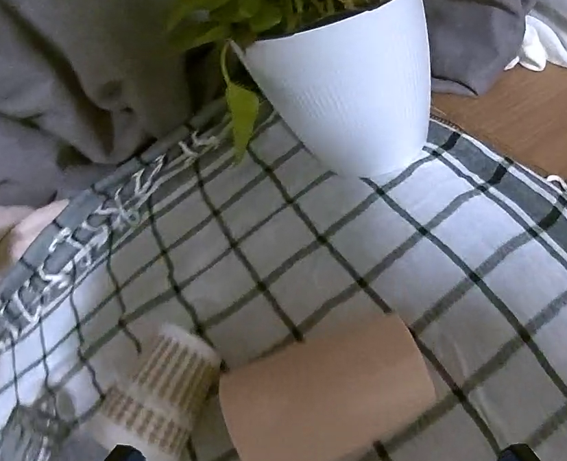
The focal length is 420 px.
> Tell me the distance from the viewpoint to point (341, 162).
The depth of point (341, 162) is 351 millimetres.
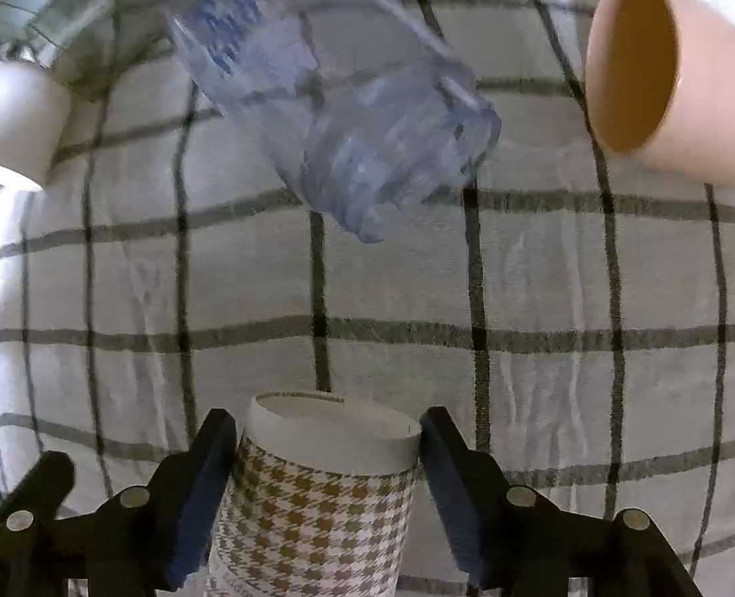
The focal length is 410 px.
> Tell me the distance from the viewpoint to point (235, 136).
The depth of point (235, 136) is 167 millimetres.
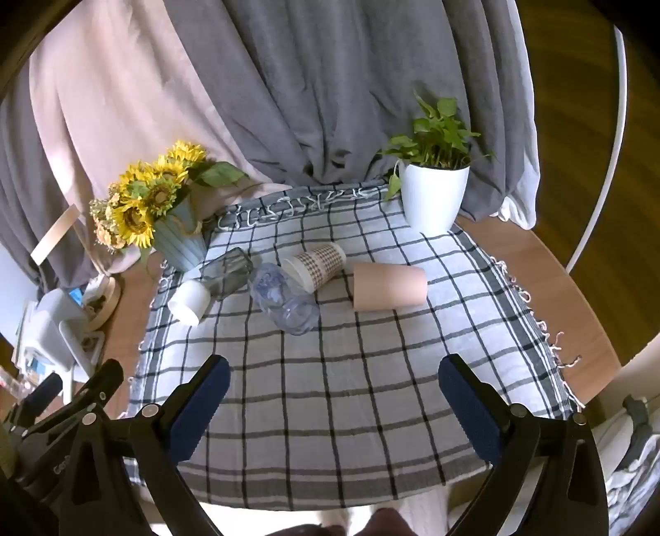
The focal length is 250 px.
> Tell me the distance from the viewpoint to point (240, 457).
The depth of point (240, 457) is 262 millimetres.
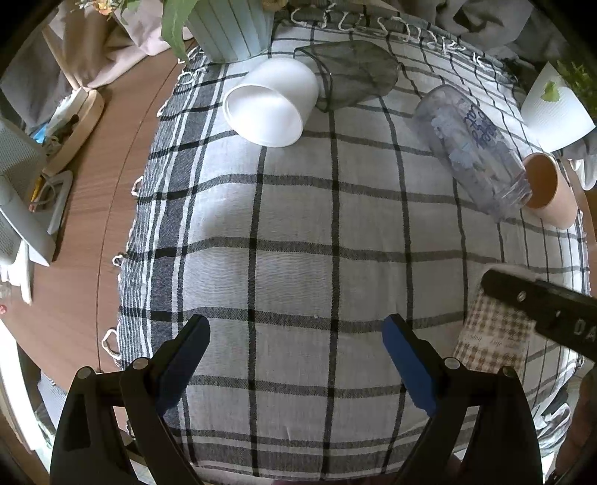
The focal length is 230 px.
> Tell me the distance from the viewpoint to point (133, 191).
The depth of point (133, 191) is 188 millimetres.
